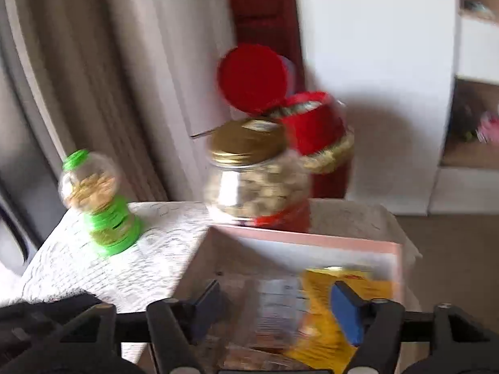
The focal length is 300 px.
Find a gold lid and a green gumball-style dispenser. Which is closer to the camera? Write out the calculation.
Gold lid: at (253, 140), depth: about 28.5 cm
Green gumball-style dispenser: at (89, 182), depth: about 33.3 cm
Comparison: 28.5 < 33.3
Answer: gold lid
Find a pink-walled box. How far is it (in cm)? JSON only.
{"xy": [228, 253], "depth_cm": 32.3}
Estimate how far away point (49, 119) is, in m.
0.514
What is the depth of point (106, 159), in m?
0.354
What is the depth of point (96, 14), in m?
0.539
